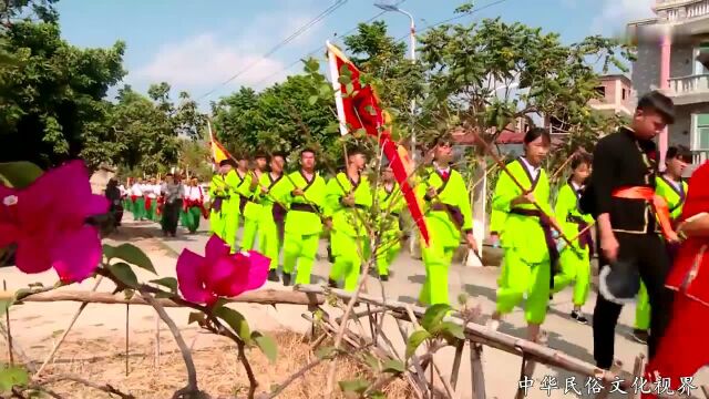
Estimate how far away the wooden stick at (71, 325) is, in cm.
220.8
